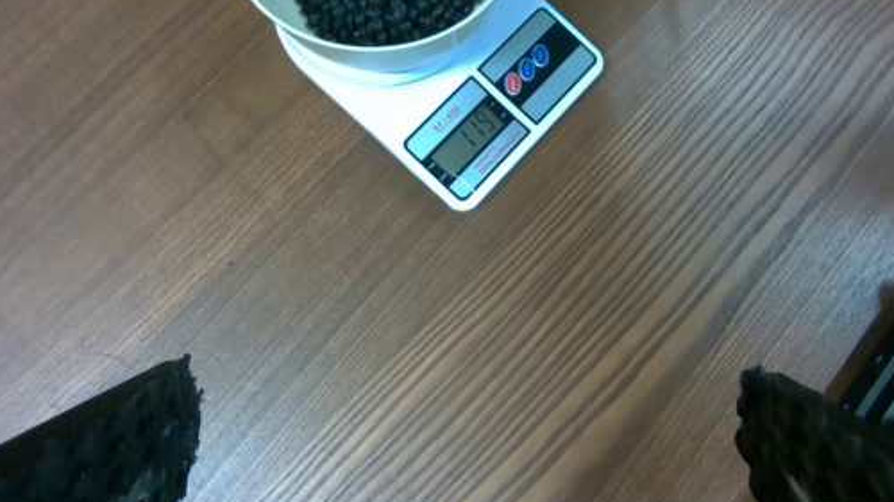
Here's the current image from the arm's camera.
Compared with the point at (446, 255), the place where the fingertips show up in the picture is lower.
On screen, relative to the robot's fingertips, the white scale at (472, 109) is higher.
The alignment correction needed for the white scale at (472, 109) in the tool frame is 0.2in left and 1.9in down.
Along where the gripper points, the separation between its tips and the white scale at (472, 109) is 11.7in.
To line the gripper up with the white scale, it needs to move 0.2in left.
